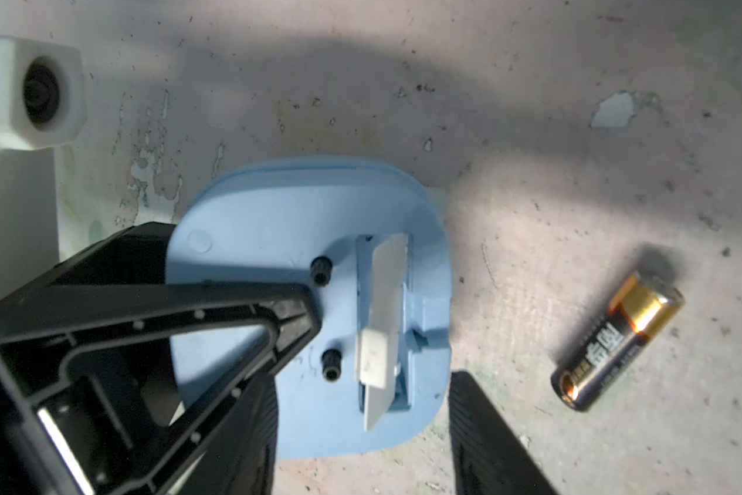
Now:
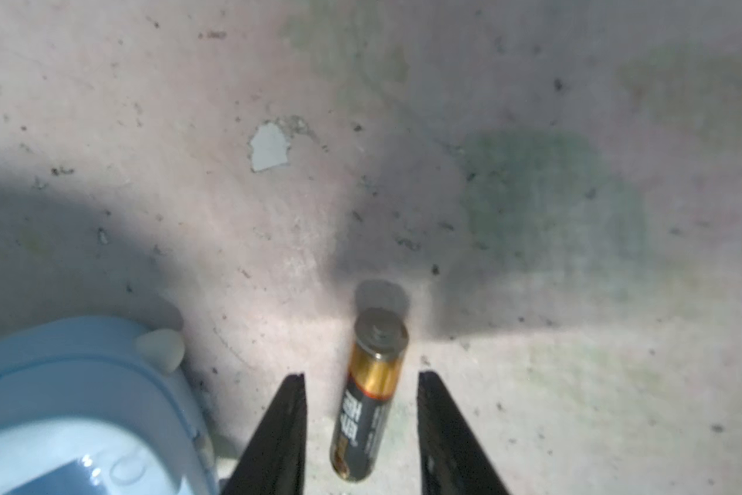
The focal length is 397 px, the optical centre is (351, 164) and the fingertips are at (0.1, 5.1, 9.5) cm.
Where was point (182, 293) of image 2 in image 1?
[470, 207]
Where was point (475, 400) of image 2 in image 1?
[711, 387]
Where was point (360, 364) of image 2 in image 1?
[636, 301]
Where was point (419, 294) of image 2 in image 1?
[698, 269]
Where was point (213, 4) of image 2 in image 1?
out of view
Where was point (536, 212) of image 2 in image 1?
out of view
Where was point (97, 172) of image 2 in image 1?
[454, 95]
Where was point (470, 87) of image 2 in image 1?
out of view
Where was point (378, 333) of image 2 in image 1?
[654, 285]
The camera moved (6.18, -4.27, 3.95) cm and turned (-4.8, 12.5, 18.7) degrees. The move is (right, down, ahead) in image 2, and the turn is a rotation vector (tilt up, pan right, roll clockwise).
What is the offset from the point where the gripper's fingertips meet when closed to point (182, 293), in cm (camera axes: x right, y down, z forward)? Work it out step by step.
Same point in image 1: (470, 207)
Lens distortion: small
With the camera's turn undone = (470, 207) rotated by (4.8, -12.5, -18.7) degrees = (383, 148)
Disparity in x = 383 - 182 = 201 px
Pixels from centre = 383 - 351 = 32 px
Depth = (focal length * move right - pixels from centre * move ahead) / disparity = (397 * 6.18 - 32 * 3.95) / 201 = (2453.46 - 126.4) / 201 = 2327.06 / 201 = 11.6 cm
Right of the camera ~ -4.9 cm
Down from the camera ~ 3.5 cm
From the fingertips = (right, down, depth) - fingertips = (-4.9, 3.5, 11.6) - (0.1, 5.1, 9.5) = (-5.0, -1.6, 2.1) cm
If I closed now, would that point be between the fingertips? no
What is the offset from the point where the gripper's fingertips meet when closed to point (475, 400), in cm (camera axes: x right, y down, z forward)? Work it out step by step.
Same point in image 1: (711, 387)
Lens distortion: small
With the camera's turn undone = (711, 387) rotated by (4.8, -12.5, -18.7) degrees = (607, 225)
Disparity in y = 225 - 400 = -175 px
Pixels from centre = 225 - 164 = 61 px
Depth = (focal length * move down - pixels from centre * move ahead) / disparity = (397 * (-4.27) - 61 * 3.95) / (-175) = (-1695.19 - 240.95) / (-175) = -1936.14 / (-175) = 11.1 cm
Right of the camera ~ 3.4 cm
Down from the camera ~ 6.1 cm
From the fingertips = (right, down, depth) - fingertips = (3.4, 6.1, 11.1) - (0.1, 5.1, 9.5) = (3.3, 1.0, 1.6) cm
If I closed now, would that point be between the fingertips? maybe
